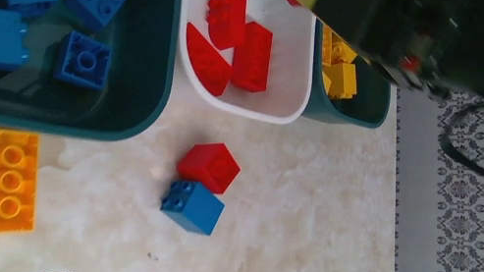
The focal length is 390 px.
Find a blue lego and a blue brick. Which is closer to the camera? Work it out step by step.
Blue lego: pixel (194, 208), depth ~ 32.3 cm
Blue brick: pixel (82, 59), depth ~ 27.6 cm
Compare the depths: 27.6 < 32.3
Closer to the camera: blue brick
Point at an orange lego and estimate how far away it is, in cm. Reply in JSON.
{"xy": [9, 152], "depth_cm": 24.1}
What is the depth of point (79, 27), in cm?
29.0
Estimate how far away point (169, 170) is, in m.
0.346
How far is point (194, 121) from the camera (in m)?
0.366
